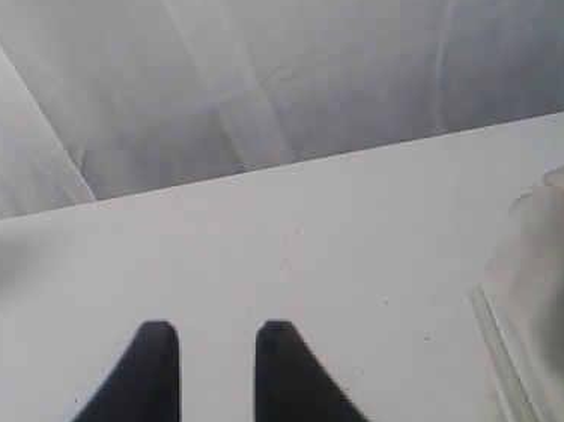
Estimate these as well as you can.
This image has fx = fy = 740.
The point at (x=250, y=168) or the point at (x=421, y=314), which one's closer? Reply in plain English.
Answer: Should be the point at (x=421, y=314).
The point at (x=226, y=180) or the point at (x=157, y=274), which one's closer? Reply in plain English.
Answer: Should be the point at (x=157, y=274).
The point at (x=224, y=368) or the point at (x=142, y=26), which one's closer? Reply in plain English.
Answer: Should be the point at (x=224, y=368).
